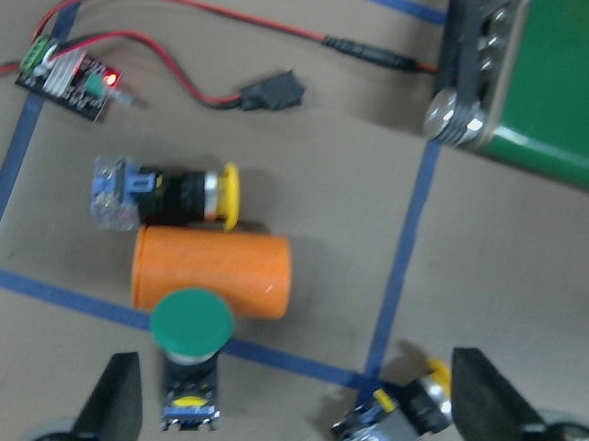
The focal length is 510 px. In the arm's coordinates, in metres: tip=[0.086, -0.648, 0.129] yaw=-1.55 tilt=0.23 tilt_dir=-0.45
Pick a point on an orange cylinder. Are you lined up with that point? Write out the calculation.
Orange cylinder: at (242, 266)
Going straight down, the gripper lands at: (258, 314)
Gap right in the image: about -0.008 m
Gap up in the image: about 0.024 m
Image right, in the arm's axes = (cos(yaw), sin(yaw)) = (cos(-1.55), sin(-1.55)) = (0.021, -1.000)
Image up, in the arm's axes = (-sin(yaw), cos(yaw)) = (1.000, 0.021)
Move = gap right * image right + gap up * image up = -0.008 * (0.021, -1.000) + 0.024 * (1.000, 0.021) = (0.024, 0.009) m
Goal = tip + move = (0.086, -0.648) + (0.024, 0.009) = (0.110, -0.639) m
Distance to move = sqrt(0.024^2 + 0.009^2) = 0.026 m
Lined up (within 0.02 m)? 0.026 >= 0.02, so no
